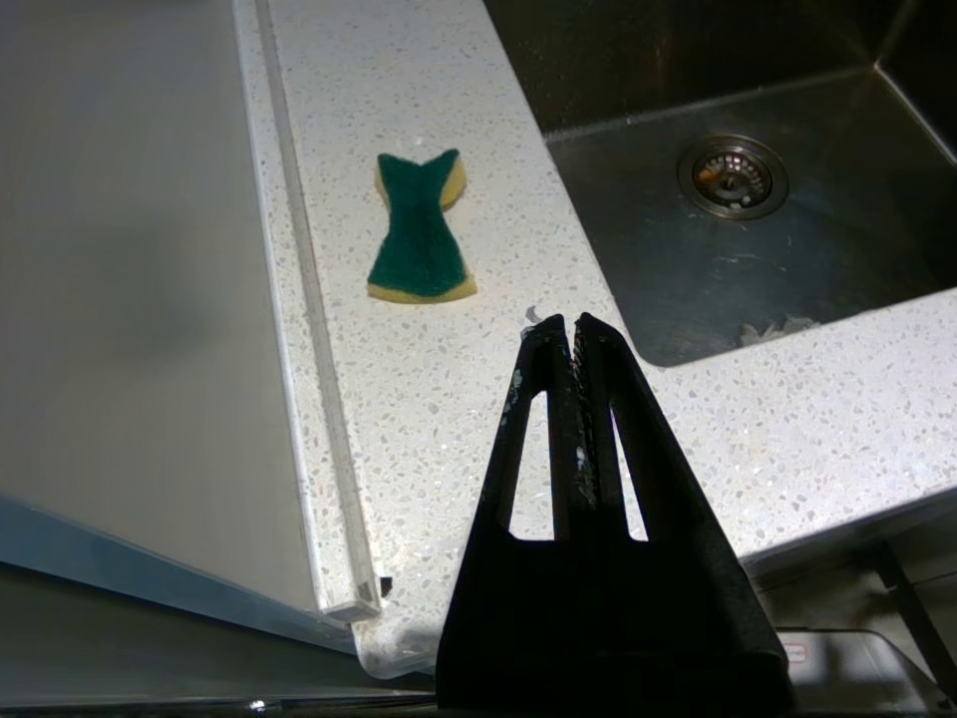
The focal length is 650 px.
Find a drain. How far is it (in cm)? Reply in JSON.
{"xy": [734, 180], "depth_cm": 67.2}
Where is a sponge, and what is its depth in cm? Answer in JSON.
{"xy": [419, 275], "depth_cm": 34.9}
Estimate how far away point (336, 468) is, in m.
0.277
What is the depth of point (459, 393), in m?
0.323
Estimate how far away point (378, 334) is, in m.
0.335
